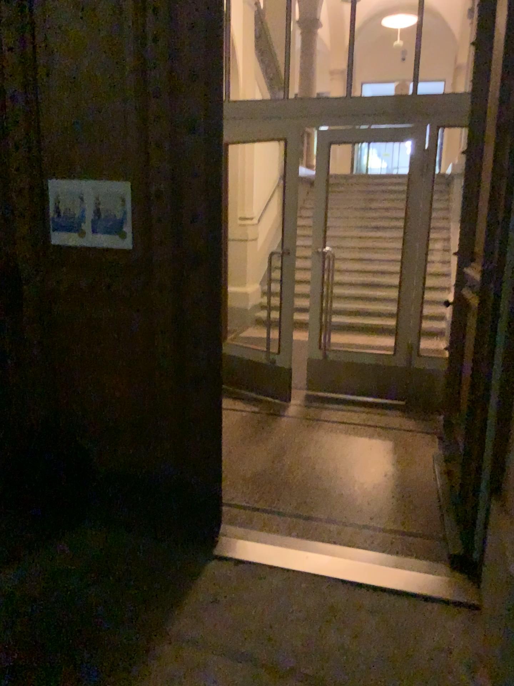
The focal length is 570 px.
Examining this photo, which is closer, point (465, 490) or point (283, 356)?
point (465, 490)

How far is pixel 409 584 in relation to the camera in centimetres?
246

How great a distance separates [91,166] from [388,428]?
113 inches

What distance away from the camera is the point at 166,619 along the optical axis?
226 centimetres

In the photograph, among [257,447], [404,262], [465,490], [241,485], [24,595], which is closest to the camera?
[24,595]

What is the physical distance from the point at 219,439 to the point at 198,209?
3.96 ft

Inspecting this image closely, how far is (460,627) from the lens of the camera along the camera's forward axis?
87.5 inches

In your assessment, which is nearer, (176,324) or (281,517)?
(176,324)

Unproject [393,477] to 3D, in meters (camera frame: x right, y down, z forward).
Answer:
(0.85, 0.87, 3.51)

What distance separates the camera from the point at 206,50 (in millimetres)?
2346

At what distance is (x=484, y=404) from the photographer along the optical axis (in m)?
2.51

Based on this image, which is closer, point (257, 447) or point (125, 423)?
point (125, 423)

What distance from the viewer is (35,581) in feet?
8.14

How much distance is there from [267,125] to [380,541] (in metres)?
3.22

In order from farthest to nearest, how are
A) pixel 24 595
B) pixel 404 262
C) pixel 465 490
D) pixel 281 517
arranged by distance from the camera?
pixel 404 262 → pixel 281 517 → pixel 465 490 → pixel 24 595

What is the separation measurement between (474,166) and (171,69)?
1.65m

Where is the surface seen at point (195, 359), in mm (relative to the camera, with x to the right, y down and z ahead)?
(-280, 109, 2652)

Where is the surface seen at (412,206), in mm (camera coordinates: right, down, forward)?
(1222, -1008, 4469)

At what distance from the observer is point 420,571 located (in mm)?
2559

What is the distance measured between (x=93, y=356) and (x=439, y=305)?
294 cm

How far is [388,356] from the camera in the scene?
4816 mm

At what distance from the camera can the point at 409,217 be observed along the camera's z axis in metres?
4.50

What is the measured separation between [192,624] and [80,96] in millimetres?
2280
